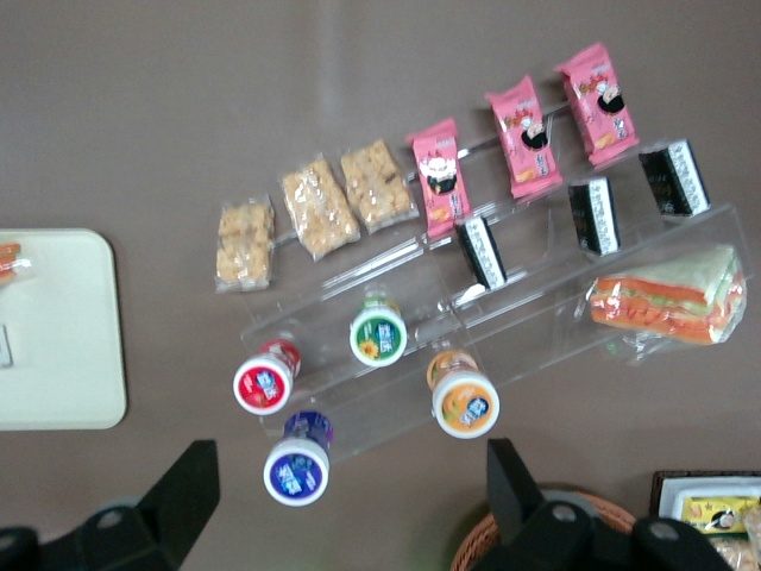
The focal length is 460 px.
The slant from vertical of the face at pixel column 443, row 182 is 87°.
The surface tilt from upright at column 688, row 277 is 6°.
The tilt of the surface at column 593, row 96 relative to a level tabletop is 5°.
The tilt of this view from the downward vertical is 8°.
